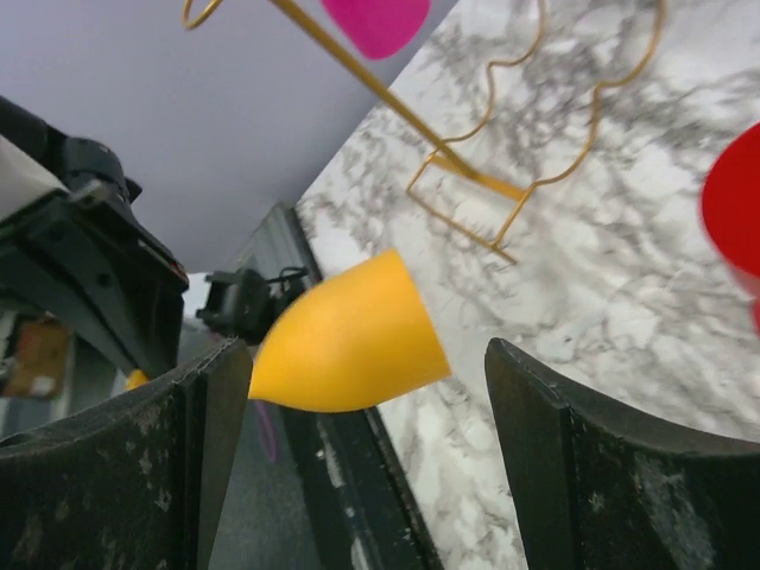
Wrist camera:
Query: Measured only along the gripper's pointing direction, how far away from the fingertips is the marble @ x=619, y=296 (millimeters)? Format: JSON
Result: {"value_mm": 161}
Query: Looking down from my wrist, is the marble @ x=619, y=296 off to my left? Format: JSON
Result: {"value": false}
